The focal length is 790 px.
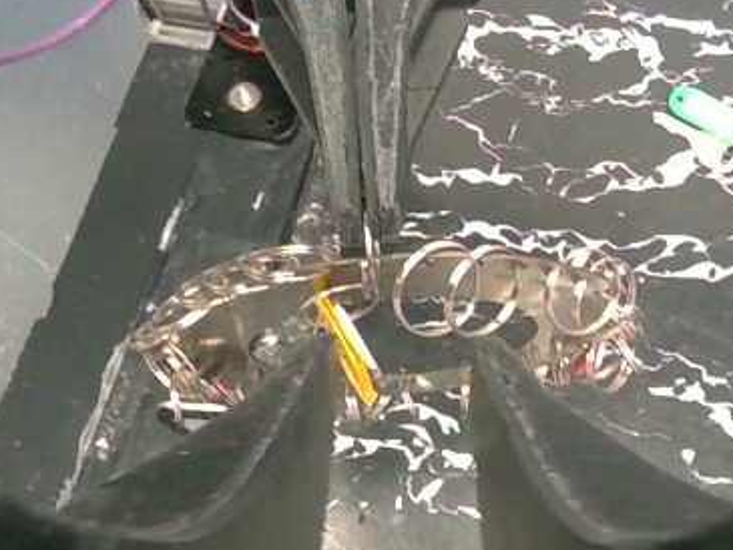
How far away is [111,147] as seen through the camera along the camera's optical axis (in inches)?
18.94

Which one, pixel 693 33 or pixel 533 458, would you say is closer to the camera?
pixel 533 458

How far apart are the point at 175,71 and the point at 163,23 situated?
33 mm

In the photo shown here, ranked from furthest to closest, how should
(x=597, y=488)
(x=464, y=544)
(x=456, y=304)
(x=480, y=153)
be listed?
(x=480, y=153), (x=464, y=544), (x=456, y=304), (x=597, y=488)

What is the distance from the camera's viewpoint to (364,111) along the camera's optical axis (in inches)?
5.99

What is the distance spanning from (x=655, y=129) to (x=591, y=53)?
6.4 cm

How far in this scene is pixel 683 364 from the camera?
1.282ft

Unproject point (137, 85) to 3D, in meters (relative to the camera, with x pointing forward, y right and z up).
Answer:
(0.496, -0.143, 0.119)

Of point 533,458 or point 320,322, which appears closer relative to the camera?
point 533,458

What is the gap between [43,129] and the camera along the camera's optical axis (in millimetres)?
493

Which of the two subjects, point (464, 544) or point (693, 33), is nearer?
point (464, 544)

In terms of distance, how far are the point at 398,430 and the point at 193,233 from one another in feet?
0.54

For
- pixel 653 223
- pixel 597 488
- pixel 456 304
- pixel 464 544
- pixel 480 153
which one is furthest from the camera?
pixel 480 153

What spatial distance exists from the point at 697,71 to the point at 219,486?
450 mm

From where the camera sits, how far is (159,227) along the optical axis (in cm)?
45.6

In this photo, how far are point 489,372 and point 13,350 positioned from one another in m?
0.38

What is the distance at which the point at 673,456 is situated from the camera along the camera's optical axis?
375 millimetres

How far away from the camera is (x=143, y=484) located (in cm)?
7.9

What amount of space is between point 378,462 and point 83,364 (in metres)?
0.17

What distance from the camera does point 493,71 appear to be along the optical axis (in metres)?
0.47

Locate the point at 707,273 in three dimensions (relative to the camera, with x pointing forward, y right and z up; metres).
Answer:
(0.406, 0.180, 0.000)

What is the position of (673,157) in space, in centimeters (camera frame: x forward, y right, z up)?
(43.3, 17.3, 6.6)

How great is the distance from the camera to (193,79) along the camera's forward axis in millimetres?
492
